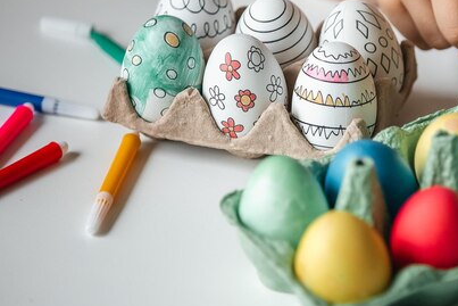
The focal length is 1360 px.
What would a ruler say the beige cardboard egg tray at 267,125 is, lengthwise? It's about 0.153 m long.
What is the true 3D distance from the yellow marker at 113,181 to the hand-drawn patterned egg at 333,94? The distance is about 0.121 m.
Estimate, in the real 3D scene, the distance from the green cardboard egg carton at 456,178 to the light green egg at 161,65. Just about 0.176 m.
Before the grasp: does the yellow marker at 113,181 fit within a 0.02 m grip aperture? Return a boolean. true
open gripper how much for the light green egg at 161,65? Probably around 0.041 m.
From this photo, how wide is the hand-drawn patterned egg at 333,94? Looks like 0.043 m.
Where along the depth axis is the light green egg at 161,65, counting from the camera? Close to 0.706 m.
